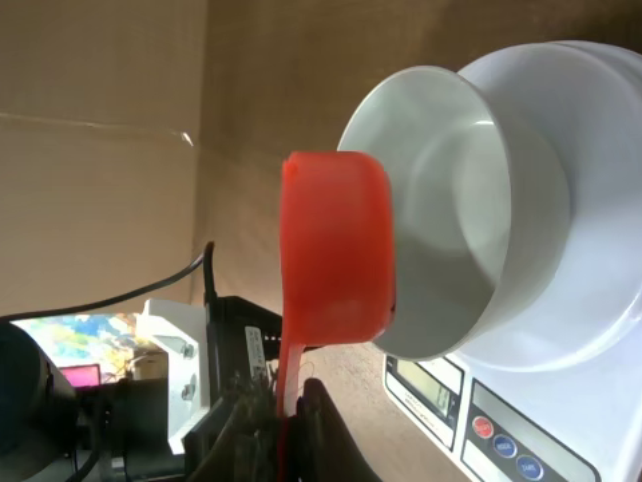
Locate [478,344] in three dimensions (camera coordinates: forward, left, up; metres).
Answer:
(0.207, -0.073, -0.048)

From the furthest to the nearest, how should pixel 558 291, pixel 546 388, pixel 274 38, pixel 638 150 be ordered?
1. pixel 274 38
2. pixel 546 388
3. pixel 558 291
4. pixel 638 150

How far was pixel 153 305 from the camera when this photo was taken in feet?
0.66

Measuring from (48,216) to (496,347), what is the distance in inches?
35.34

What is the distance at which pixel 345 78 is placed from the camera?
385 mm

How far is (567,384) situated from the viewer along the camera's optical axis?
0.18 m

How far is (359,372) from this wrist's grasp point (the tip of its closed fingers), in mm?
289

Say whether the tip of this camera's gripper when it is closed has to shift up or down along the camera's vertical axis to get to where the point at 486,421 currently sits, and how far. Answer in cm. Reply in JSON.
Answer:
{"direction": "down", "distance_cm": 5.8}

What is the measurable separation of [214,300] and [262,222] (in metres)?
0.37

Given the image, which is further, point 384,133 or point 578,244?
point 384,133

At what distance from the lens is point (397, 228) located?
0.25 m

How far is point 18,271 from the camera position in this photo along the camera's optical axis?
843 millimetres

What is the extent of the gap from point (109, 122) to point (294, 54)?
1.722 feet

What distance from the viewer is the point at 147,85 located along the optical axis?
83.9 centimetres

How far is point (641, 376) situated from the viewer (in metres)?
0.16

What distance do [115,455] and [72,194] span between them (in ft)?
2.50

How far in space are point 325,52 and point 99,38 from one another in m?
0.58

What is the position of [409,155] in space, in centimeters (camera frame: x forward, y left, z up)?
(23.2, -4.7, 4.5)

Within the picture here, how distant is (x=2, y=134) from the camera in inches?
29.65

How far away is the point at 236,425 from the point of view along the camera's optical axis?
69mm

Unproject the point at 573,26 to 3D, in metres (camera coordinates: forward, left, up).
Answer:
(0.207, -0.117, 0.100)

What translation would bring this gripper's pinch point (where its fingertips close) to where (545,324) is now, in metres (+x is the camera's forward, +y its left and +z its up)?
(0.083, -0.095, 0.001)

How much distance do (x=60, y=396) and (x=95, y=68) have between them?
2.558ft

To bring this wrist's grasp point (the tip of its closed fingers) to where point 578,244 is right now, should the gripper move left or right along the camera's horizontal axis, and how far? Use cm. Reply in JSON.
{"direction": "right", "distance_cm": 10.0}

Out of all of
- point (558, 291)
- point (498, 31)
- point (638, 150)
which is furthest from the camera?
point (498, 31)

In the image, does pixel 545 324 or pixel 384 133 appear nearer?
pixel 545 324

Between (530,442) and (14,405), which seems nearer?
(14,405)
